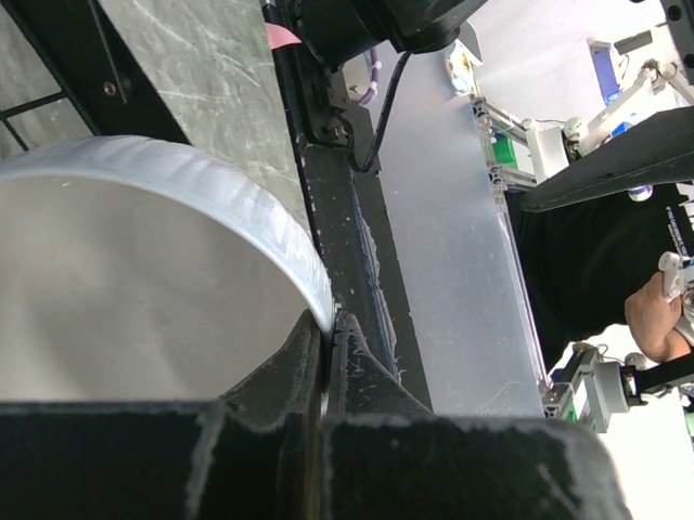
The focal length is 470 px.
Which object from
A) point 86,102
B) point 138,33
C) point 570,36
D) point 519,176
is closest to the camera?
point 86,102

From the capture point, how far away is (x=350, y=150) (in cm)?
42.7

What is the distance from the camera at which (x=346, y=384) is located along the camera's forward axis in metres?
0.085

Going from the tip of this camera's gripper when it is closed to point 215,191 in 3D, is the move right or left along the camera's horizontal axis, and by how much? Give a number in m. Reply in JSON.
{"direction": "left", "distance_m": 0.027}

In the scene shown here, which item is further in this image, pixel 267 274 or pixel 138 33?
pixel 138 33

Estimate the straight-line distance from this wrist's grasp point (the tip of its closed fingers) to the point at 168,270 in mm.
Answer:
59

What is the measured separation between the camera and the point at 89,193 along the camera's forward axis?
13.7cm

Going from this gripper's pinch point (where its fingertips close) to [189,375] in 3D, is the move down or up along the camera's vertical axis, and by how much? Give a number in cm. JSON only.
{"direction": "down", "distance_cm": 2.4}

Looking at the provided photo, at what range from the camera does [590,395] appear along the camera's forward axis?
3.205 ft

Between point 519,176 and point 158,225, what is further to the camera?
point 519,176

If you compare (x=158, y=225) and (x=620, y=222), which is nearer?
(x=158, y=225)

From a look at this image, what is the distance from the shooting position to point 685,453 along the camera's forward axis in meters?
2.256

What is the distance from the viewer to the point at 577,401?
905 millimetres

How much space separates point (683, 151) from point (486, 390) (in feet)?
1.616

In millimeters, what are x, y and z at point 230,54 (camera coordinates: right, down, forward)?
(-84, -148, 338)

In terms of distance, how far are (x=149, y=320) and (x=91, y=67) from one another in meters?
0.110

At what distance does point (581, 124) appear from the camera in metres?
0.968

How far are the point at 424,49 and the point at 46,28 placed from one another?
0.263m

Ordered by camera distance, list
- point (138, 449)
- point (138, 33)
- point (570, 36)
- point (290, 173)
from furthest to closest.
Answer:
point (570, 36)
point (290, 173)
point (138, 33)
point (138, 449)

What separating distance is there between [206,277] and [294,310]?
3.4 centimetres

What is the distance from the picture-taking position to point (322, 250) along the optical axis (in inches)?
14.92

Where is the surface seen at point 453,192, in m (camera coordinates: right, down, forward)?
(0.147, -0.093, 0.642)

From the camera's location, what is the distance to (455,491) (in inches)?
1.19

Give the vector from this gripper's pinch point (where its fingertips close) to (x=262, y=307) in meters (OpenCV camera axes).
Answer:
(-0.024, -0.003, 0.009)

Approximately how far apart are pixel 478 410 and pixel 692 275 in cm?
67.0

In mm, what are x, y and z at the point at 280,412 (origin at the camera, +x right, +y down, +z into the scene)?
(-10, 23, 71)

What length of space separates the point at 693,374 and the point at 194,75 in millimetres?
1101
